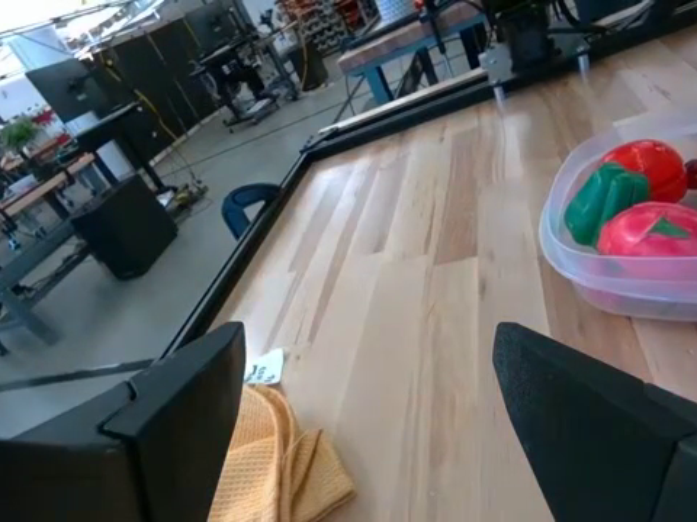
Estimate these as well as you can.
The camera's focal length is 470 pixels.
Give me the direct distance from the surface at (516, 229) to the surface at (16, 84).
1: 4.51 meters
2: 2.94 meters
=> 1: 4.51 meters
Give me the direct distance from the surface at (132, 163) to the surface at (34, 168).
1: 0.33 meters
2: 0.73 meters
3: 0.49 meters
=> 2: 0.73 meters
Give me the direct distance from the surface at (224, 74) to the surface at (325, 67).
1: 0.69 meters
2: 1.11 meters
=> 2: 1.11 meters
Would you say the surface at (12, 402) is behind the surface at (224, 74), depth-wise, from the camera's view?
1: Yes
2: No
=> 2: No
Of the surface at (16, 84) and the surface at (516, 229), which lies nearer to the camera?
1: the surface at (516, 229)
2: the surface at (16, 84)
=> 1: the surface at (516, 229)
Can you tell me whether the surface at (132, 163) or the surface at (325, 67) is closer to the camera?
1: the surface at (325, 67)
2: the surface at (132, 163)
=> 2: the surface at (132, 163)
